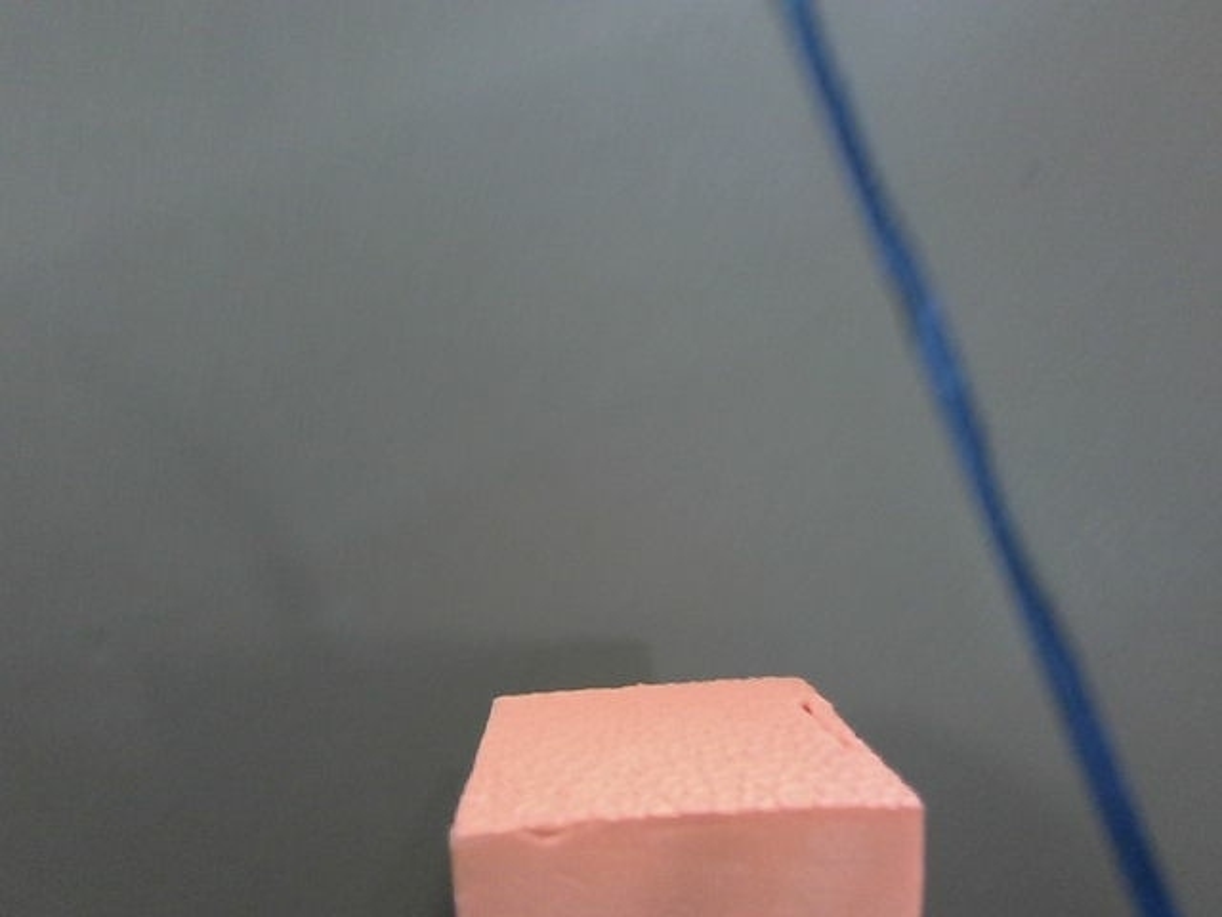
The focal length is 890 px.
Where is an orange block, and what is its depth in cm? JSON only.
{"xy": [688, 803], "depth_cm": 11.4}
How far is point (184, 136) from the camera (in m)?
0.20
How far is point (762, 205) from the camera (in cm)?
21.7
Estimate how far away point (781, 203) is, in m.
0.22
